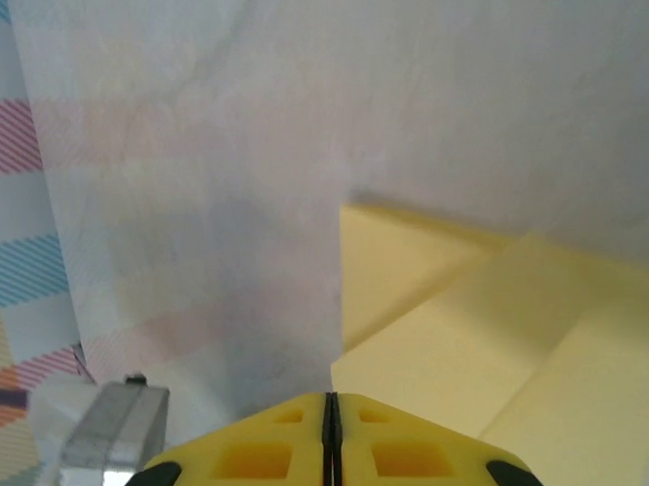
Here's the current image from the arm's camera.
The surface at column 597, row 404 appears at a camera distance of 4.1 inches.
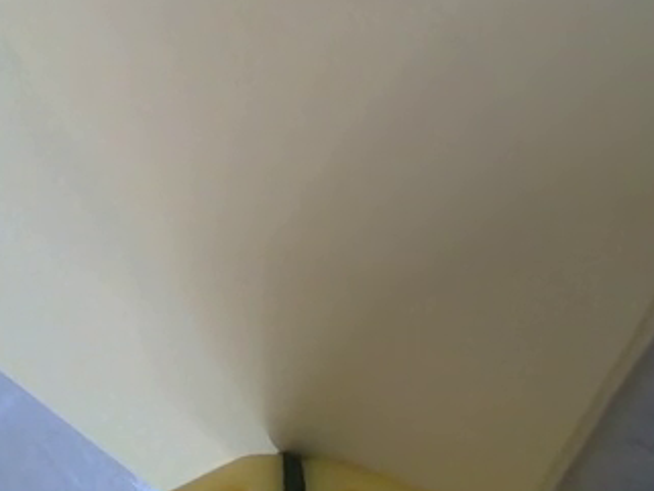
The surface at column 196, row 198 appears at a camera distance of 3.2 inches.
